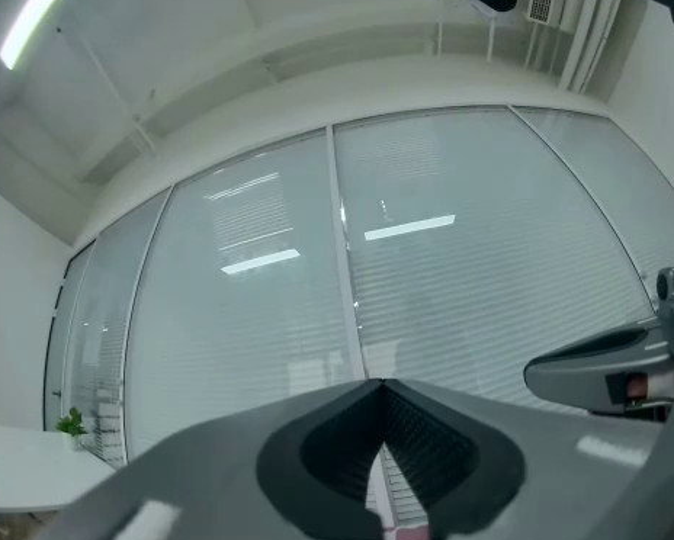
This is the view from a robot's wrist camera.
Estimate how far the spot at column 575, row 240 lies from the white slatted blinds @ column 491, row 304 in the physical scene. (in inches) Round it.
17
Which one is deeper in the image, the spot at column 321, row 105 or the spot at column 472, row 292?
spot at column 321, row 105
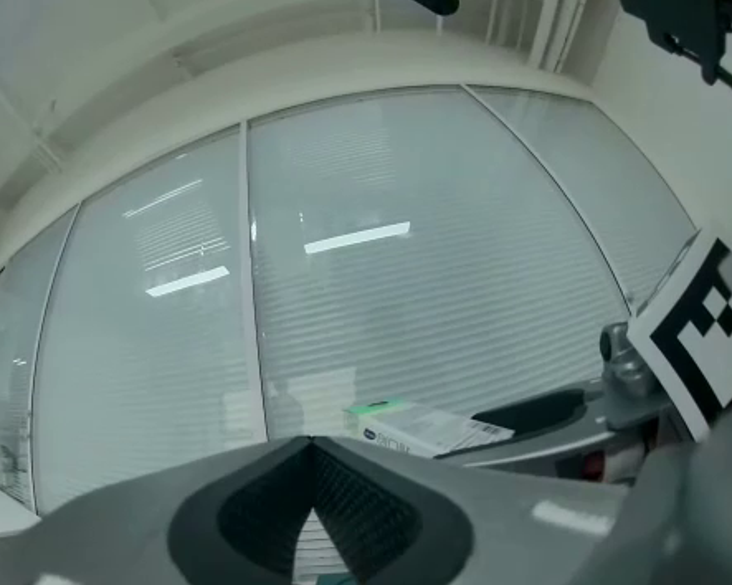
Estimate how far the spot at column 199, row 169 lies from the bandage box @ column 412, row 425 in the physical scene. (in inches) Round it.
43
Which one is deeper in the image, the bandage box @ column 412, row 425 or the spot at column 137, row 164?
spot at column 137, row 164
